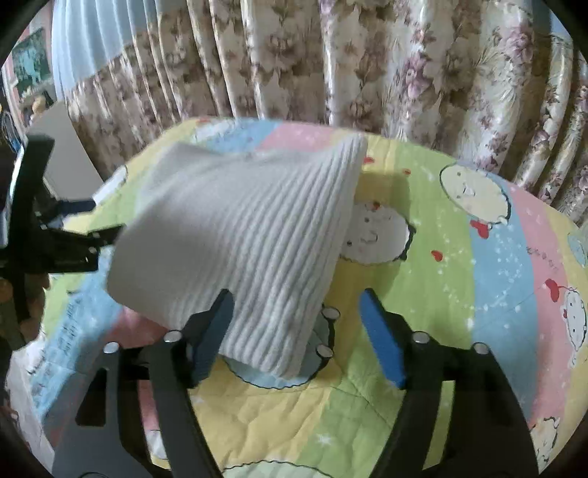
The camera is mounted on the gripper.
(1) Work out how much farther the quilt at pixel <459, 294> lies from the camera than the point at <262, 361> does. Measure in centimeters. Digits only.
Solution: 4.2
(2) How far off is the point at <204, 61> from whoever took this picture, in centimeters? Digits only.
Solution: 55.1
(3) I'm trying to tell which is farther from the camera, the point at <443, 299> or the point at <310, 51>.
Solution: point at <310, 51>
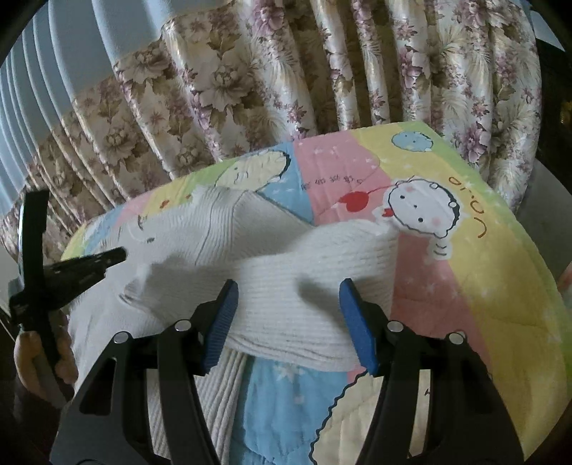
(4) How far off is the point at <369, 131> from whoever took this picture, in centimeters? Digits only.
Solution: 38.9
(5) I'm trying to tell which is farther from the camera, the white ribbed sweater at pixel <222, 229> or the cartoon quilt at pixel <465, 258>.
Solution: white ribbed sweater
